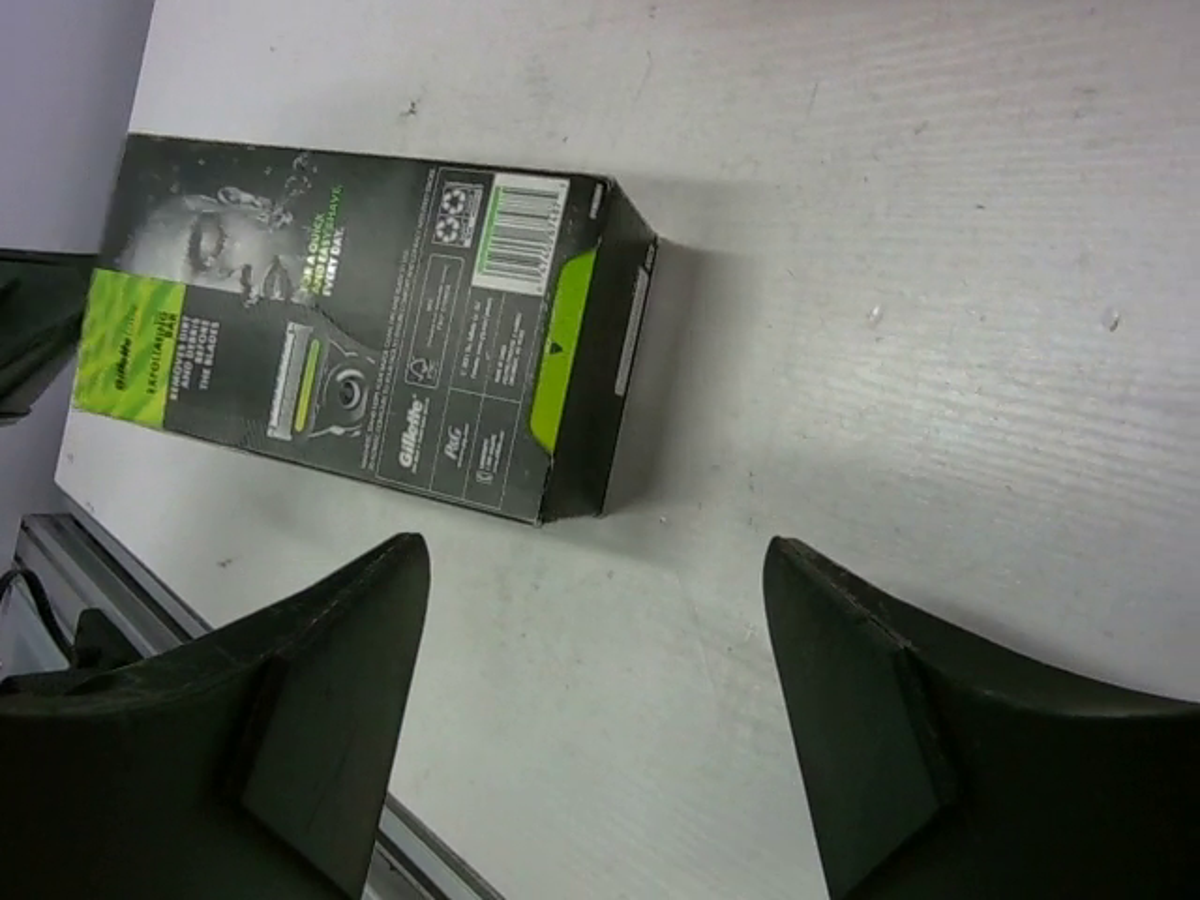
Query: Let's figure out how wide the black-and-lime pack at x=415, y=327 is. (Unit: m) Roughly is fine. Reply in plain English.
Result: To grasp the black-and-lime pack at x=415, y=327, the gripper must open about 0.09 meters.
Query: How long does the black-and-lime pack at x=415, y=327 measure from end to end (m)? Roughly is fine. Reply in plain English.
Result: In real life, the black-and-lime pack at x=415, y=327 is about 0.18 meters long.
